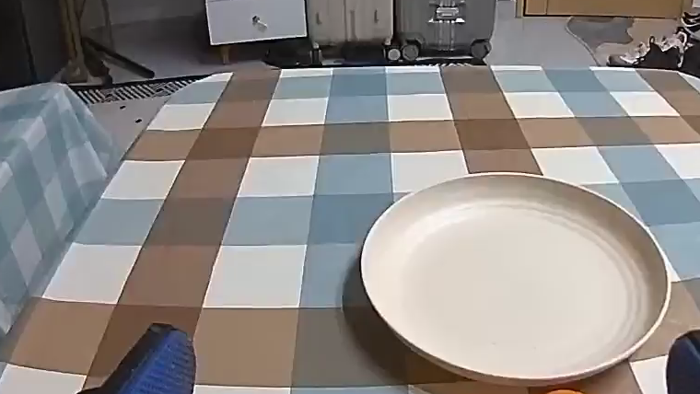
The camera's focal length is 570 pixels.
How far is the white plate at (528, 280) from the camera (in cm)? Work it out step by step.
Real size ≈ 20.8 cm
Opposite edges: (361, 269), (669, 288)
Apparent size = sqrt((669 - 361)^2 + (288 - 269)^2) = 309 px
Depth = focal length * real size / apparent size = 570 * 20.8 / 309 = 38.4 cm
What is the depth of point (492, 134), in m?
0.585
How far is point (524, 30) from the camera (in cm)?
271.6
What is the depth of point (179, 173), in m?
0.511
